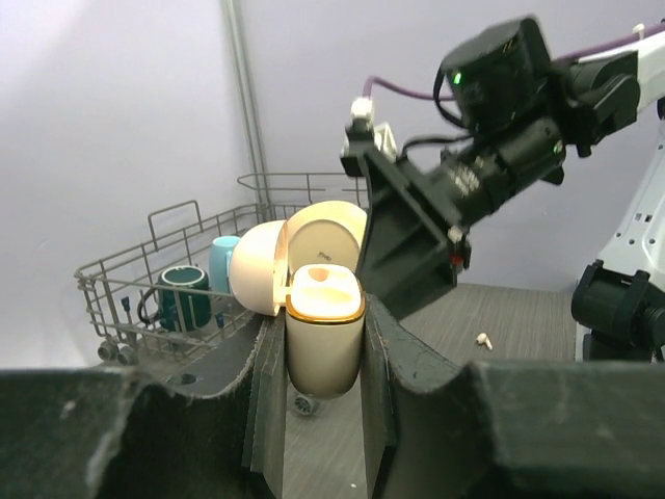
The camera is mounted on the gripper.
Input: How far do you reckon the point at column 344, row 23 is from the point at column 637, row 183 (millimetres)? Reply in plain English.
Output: I get 620 millimeters.
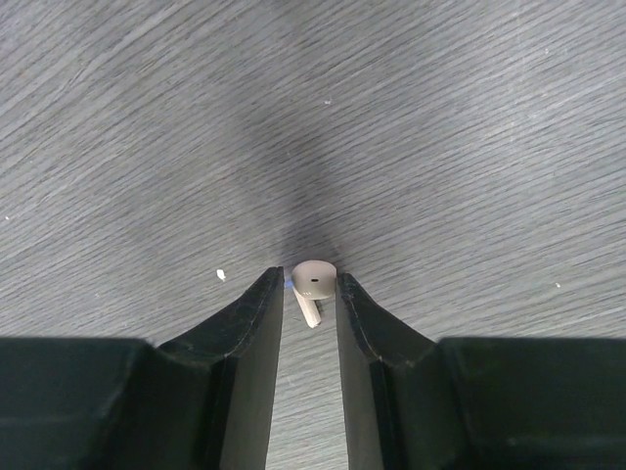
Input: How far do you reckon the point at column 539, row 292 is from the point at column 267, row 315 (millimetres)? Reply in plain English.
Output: I get 111 millimeters.
